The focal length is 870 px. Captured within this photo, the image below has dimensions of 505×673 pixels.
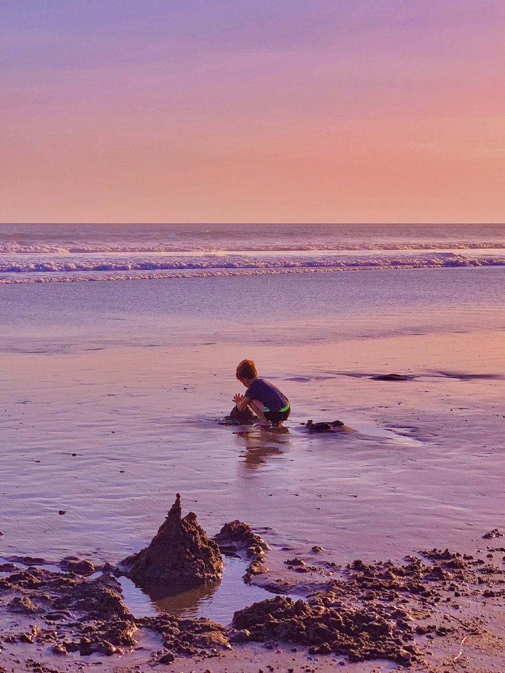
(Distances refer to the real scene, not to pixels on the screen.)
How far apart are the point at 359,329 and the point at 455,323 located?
8.61 feet

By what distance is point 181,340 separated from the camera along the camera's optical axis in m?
15.9

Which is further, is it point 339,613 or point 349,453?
point 349,453

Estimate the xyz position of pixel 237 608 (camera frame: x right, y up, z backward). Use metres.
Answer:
(-0.08, -1.43, -4.56)

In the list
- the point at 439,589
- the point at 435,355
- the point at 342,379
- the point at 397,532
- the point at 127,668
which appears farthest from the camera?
the point at 435,355

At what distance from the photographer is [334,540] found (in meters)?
5.61

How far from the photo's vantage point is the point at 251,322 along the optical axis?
62.3 ft

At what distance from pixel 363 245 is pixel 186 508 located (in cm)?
6000

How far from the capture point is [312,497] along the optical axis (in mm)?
6551

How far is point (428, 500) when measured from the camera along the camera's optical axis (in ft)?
21.1

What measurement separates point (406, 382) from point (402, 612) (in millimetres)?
7471

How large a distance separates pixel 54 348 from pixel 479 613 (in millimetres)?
11245

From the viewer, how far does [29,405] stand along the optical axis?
993 cm

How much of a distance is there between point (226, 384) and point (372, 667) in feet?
25.1

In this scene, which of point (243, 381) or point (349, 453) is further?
point (243, 381)

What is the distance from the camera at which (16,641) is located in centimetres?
407

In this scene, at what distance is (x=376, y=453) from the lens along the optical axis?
7918mm

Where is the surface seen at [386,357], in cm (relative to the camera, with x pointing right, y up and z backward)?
(214, -34, -1384)

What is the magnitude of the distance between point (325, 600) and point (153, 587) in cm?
99

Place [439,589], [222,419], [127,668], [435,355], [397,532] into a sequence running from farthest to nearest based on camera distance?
1. [435,355]
2. [222,419]
3. [397,532]
4. [439,589]
5. [127,668]

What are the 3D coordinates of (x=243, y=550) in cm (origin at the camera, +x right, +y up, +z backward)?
(-5, -133, -539)

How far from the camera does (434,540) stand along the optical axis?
18.4ft
